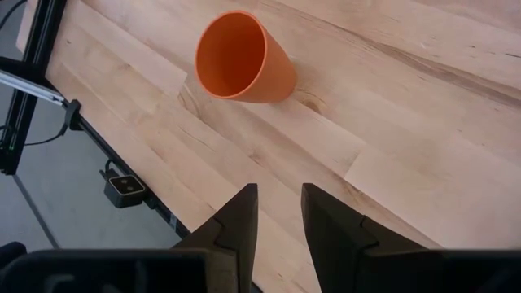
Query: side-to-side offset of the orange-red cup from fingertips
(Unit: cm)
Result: 2.5 to the left
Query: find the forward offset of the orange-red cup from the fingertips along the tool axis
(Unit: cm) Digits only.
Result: 22.9
